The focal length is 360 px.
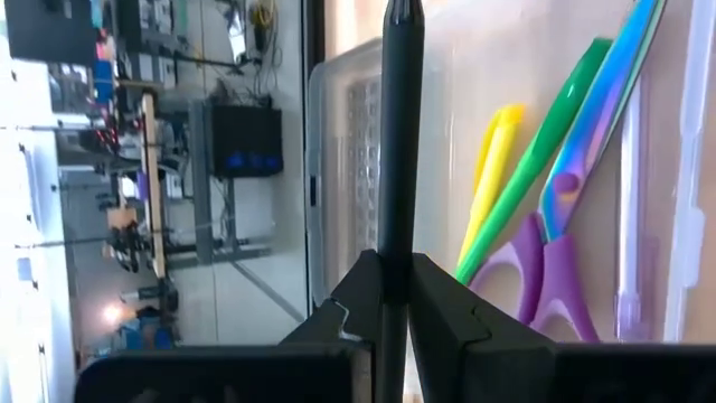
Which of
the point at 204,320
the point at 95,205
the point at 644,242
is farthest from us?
the point at 204,320

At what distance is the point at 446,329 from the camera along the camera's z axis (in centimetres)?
6.3

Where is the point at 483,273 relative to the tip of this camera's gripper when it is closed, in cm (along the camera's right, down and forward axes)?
(5.9, 1.9, 9.3)

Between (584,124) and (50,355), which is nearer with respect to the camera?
(584,124)

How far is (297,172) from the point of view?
241.5 cm

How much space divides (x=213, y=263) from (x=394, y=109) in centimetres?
300.4

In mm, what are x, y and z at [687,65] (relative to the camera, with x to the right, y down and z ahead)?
(123, -53, 135)

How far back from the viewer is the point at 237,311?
12.166 feet

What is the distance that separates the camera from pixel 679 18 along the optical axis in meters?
0.136

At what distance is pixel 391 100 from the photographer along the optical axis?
85mm

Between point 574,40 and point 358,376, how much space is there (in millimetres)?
186

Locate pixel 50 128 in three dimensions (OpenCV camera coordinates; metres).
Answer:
(-2.883, -0.715, 3.330)

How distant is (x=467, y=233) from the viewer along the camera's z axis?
8.19 inches

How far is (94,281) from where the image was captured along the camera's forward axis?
3.925m

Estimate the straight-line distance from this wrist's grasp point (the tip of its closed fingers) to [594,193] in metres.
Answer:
0.110

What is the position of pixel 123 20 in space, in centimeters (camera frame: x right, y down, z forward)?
(-165.5, -128.5, 249.7)

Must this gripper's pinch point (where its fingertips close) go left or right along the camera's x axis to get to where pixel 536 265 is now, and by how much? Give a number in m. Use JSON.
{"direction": "right", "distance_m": 0.076}

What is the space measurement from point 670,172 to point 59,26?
3.067 m

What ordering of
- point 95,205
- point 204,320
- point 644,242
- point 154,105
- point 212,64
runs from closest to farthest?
point 644,242
point 154,105
point 212,64
point 95,205
point 204,320

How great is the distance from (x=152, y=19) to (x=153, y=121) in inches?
44.68

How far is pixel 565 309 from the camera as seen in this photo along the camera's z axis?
0.541ft

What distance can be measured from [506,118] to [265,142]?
8.031 feet

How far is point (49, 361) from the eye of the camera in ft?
12.486

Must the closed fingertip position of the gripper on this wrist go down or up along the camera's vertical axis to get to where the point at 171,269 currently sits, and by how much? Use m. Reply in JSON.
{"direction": "down", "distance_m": 0.455}

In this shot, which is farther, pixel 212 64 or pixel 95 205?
pixel 95 205

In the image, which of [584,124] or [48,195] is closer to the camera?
[584,124]

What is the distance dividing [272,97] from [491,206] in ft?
8.771
